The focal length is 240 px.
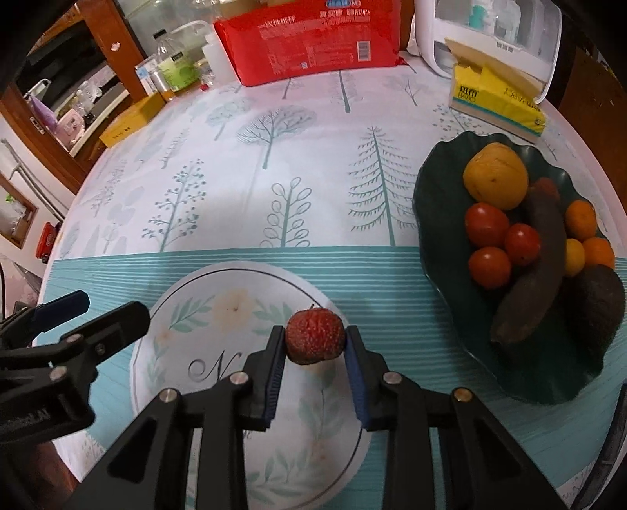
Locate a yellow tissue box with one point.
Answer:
(498, 102)

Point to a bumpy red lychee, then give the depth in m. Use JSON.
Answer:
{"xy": [314, 334], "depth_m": 0.105}

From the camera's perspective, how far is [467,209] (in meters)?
0.152

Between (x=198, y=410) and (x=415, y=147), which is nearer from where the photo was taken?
(x=198, y=410)

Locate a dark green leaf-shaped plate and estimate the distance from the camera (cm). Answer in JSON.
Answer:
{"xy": [443, 220], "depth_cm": 14.5}

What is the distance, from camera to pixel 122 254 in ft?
0.686

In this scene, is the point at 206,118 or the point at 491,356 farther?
the point at 206,118

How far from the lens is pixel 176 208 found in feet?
0.706

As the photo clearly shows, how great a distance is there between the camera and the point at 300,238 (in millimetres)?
175

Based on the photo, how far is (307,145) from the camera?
8.53 inches

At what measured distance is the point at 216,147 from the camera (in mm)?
246

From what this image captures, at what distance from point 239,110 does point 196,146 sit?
0.280 feet

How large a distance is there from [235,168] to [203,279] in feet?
0.396

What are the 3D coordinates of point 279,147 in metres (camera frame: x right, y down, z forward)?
(-0.035, -0.125, 0.222)

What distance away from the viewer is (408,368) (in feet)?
0.421

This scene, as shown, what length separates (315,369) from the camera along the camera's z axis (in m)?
0.138

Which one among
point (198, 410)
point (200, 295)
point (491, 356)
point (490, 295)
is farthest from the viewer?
point (200, 295)

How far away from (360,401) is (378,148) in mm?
210

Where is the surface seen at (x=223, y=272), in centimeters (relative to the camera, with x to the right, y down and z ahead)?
(-6.9, 0.2, 17.5)

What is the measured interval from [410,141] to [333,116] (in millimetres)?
93
